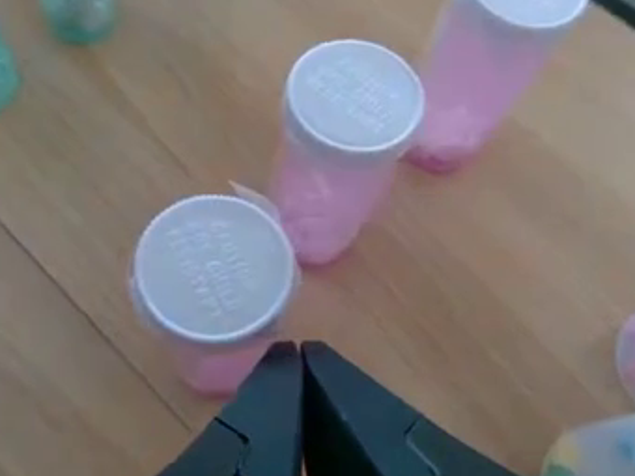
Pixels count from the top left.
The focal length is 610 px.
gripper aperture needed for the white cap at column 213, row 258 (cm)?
2.6 centimetres

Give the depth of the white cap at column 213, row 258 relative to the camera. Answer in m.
0.101 metres

